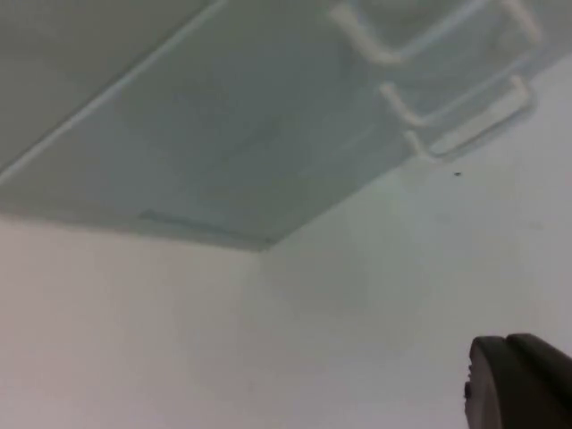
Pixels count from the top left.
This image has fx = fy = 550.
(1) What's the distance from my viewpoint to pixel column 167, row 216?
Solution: roughly 10.0 inches
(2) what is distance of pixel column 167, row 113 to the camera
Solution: roughly 7.3 inches
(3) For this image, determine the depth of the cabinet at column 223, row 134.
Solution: roughly 8.6 inches
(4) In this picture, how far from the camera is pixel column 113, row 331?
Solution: roughly 17.7 inches
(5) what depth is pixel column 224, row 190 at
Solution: roughly 10.5 inches
